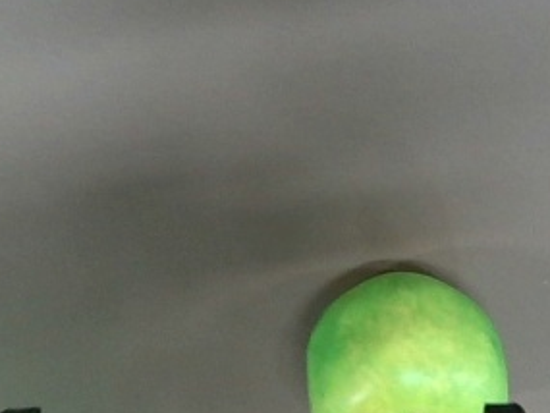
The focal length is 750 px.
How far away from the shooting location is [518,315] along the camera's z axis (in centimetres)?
33.7

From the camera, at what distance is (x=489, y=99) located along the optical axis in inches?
11.22

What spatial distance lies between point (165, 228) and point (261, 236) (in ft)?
0.13

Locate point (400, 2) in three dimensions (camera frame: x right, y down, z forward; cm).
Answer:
(4.6, -7.5, 26.7)

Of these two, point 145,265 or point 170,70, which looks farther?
point 145,265

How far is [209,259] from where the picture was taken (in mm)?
326

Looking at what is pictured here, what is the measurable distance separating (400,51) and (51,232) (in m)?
0.16

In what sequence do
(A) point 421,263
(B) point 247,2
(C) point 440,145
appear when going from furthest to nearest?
(A) point 421,263 → (C) point 440,145 → (B) point 247,2

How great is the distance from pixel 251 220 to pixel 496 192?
103 mm

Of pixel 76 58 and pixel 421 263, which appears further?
pixel 421 263

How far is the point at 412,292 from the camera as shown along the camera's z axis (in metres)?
0.29

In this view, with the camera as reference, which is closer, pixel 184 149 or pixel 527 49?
pixel 527 49

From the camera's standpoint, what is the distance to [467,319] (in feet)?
0.94

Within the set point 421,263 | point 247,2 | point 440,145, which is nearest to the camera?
point 247,2

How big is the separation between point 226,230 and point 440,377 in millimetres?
106

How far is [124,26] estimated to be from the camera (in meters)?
0.28

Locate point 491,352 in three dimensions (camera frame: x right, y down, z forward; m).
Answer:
(0.082, 0.055, 0.285)

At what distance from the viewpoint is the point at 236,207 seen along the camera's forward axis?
31.3 centimetres

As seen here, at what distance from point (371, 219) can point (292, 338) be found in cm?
7.2

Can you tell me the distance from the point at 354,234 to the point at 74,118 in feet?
0.41

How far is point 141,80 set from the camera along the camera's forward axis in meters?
0.28

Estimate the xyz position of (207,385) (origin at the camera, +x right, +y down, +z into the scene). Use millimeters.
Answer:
(-31, 84, 362)

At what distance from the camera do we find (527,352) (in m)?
0.35
